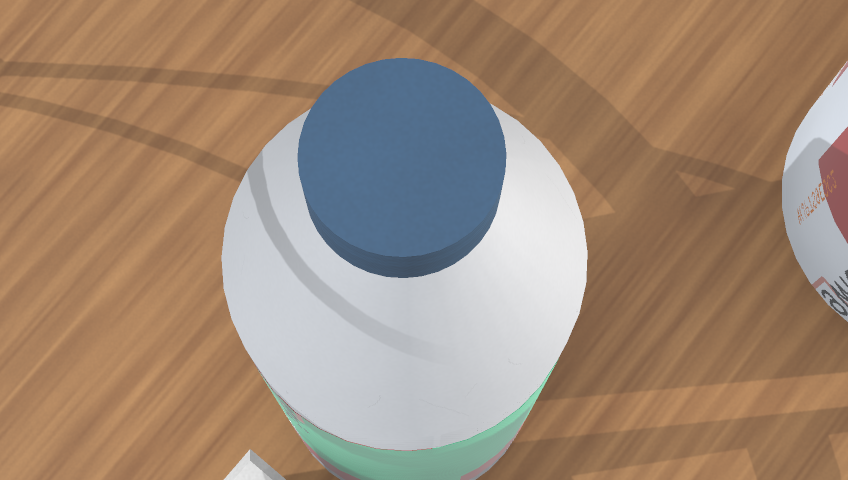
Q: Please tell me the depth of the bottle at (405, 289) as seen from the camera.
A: Its depth is about 0.227 m.
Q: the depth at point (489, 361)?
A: I'd estimate 0.247 m.
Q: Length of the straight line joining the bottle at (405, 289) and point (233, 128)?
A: roughly 0.196 m
